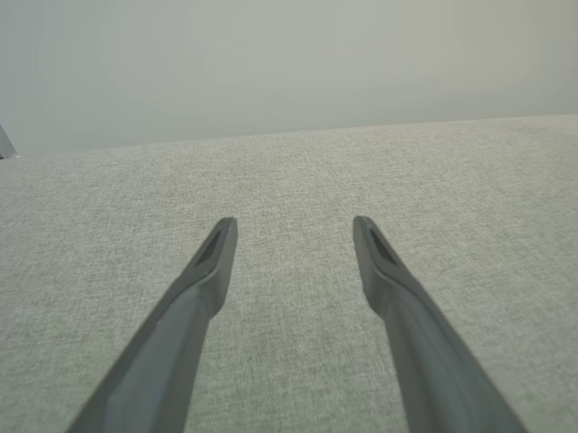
How much distance lies between pixel x=39, y=255 and pixel x=198, y=192, point to point, in inches? Leave out the unit. -> 3.7
How much further from the lens than pixel x=230, y=316 is pixel x=498, y=98, in inches? Leave out the unit. -> 16.3
Depth-wise, how much farther is pixel x=198, y=192 than pixel x=39, y=255, in inches? Leave out the unit. -> 1.8
How do pixel x=545, y=160 and pixel x=525, y=109 compare, which is closer to the camera? -> pixel x=545, y=160
How far would I have to move to get from pixel x=525, y=109 to pixel x=545, y=160 in a straight line, in inches? Leave out the unit. -> 17.6
